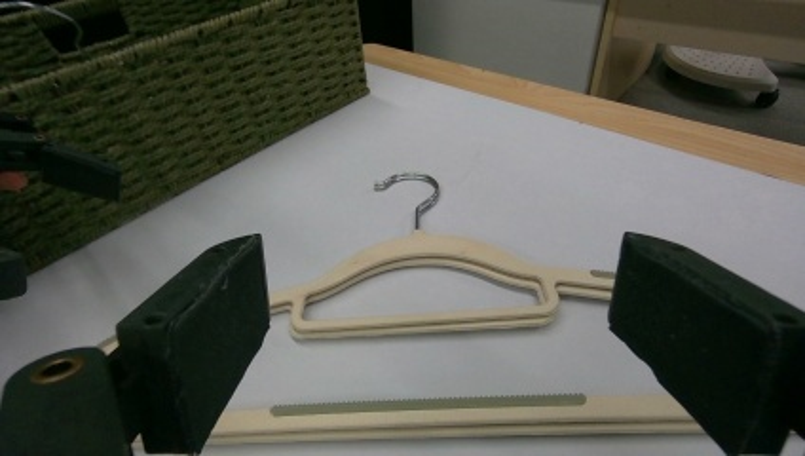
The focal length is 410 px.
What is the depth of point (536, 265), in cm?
26.3
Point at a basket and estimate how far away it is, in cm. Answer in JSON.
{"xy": [171, 107], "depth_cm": 32.9}
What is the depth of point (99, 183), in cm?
23.6
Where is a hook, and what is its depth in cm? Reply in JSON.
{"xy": [409, 175], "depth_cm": 34.7}
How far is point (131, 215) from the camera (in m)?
0.339
